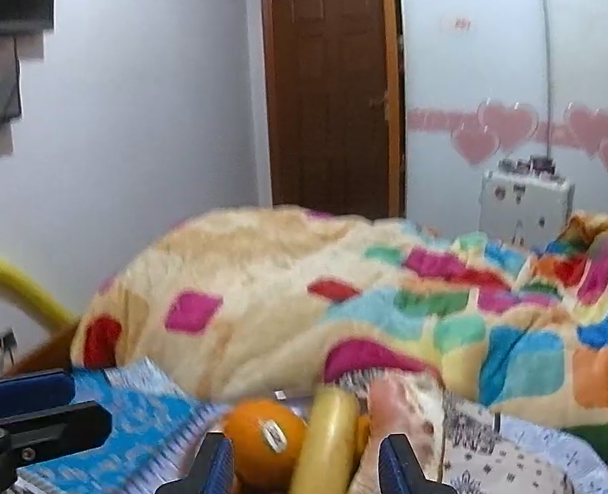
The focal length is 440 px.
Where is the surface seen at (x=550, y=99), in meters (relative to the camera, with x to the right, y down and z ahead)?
(1.088, -0.721, 1.713)

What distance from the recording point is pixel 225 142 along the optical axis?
2.56 m

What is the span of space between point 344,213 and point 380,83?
860 millimetres

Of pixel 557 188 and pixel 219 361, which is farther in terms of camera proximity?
pixel 557 188

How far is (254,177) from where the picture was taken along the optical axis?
295.5 cm

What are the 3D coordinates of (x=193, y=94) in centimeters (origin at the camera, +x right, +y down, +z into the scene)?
(-57.1, -83.2, 221.7)

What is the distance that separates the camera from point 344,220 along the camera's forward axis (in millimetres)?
1101

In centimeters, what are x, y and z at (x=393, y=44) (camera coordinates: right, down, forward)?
(40.4, -95.9, 188.8)

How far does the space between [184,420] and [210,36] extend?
2.41 m

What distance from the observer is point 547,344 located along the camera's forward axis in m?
0.54

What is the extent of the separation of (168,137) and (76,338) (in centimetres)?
146.7

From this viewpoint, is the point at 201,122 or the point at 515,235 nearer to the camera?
the point at 515,235

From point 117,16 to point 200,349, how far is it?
166.3 cm

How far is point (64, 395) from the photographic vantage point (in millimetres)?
171

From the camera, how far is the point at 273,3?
2.62 metres

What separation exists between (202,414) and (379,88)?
2488mm

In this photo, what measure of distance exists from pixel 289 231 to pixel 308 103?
193.8 centimetres

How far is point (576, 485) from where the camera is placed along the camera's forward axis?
37.7 cm

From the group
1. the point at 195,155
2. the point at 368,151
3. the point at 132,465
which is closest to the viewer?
the point at 132,465

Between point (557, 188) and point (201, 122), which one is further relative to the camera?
point (201, 122)

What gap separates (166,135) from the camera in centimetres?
203.5

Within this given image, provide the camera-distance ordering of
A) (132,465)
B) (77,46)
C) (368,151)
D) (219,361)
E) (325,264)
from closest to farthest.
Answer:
(132,465) < (219,361) < (325,264) < (77,46) < (368,151)

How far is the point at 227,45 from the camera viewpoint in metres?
2.48
